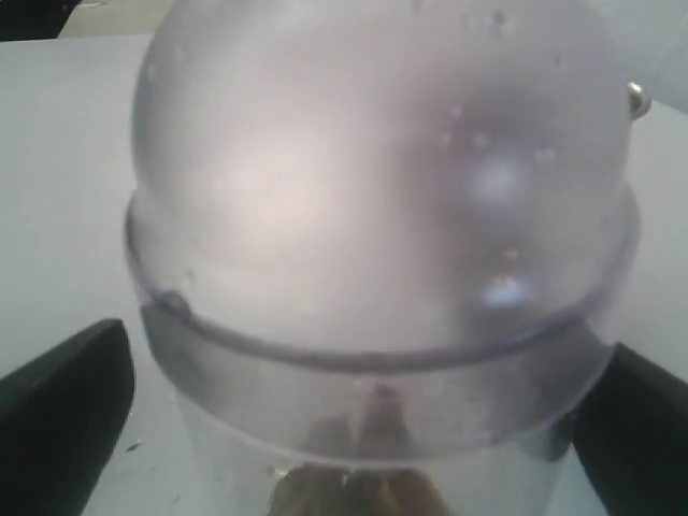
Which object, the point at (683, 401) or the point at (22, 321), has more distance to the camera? The point at (22, 321) is further away.
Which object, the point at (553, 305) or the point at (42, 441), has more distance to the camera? The point at (553, 305) is further away.
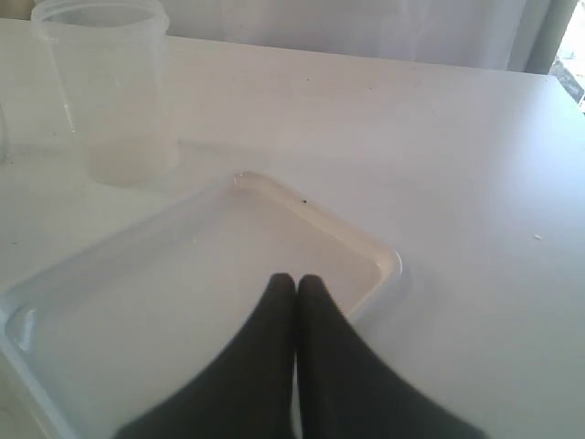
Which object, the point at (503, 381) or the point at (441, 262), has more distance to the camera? The point at (441, 262) is further away.
